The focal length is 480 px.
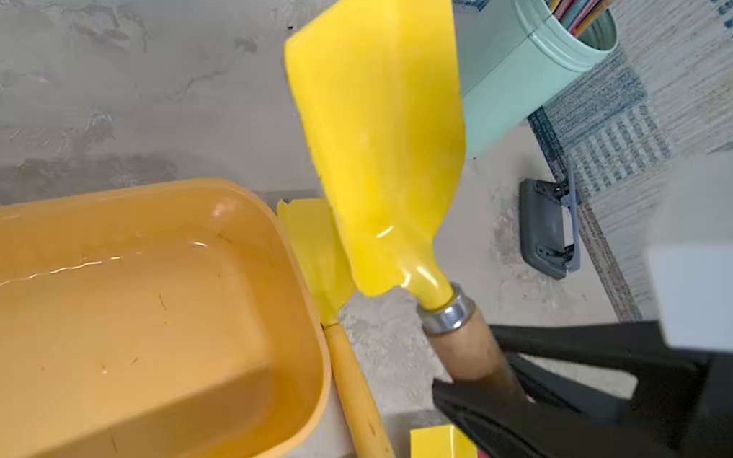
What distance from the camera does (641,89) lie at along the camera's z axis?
0.638 m

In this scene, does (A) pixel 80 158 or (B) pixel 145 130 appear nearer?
(A) pixel 80 158

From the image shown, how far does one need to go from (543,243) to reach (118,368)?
1.448 ft

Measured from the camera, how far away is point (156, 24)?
411mm

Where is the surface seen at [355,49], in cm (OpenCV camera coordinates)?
(-0.5, -4.8, 14.7)

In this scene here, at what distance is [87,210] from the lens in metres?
0.263

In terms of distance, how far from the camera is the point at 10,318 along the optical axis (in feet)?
0.847

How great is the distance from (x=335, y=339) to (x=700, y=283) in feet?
0.934

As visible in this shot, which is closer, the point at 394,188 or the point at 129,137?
the point at 394,188

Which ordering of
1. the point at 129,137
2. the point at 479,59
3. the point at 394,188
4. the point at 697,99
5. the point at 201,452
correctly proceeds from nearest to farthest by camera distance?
the point at 394,188 < the point at 201,452 < the point at 129,137 < the point at 479,59 < the point at 697,99

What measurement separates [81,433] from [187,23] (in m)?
0.334

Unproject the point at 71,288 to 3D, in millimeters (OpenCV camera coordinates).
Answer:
(-190, 36, 284)

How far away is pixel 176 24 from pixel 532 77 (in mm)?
316

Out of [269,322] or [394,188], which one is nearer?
[394,188]

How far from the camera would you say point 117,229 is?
0.291 m

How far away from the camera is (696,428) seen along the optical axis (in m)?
0.149

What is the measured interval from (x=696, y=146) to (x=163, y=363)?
0.596 metres

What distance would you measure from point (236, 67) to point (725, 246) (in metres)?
0.414

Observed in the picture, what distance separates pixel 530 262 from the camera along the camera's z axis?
1.795 feet

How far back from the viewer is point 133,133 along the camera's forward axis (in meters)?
0.356

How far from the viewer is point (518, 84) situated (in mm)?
476

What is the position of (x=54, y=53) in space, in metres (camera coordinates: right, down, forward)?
(-0.238, -0.125, 0.346)

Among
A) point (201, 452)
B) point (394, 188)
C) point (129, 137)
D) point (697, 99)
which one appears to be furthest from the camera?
point (697, 99)
